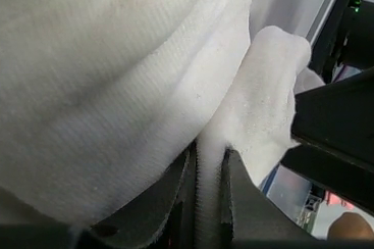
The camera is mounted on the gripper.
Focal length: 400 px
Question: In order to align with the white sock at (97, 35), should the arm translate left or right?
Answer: left

